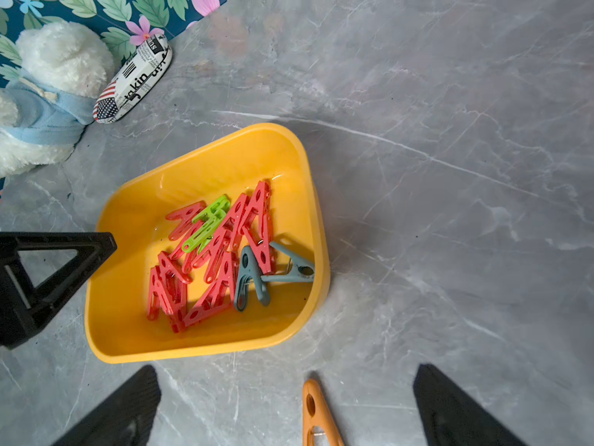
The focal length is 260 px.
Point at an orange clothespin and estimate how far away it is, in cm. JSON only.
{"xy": [320, 424], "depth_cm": 19.4}
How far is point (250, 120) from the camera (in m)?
0.315
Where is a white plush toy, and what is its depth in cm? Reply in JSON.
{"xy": [35, 114], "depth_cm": 39.2}
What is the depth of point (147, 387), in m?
0.094
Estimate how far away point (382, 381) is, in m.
0.198
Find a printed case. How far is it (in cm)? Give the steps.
Location: (132, 85)
Opposite edges: (99, 122), (167, 40)
Apparent size = √((167 - 99)² + (122 - 40)²) = 107 px
True size ≈ 15.9 cm
Depth = focal length × true size / apparent size = 260 × 15.9 / 107 = 38.6 cm
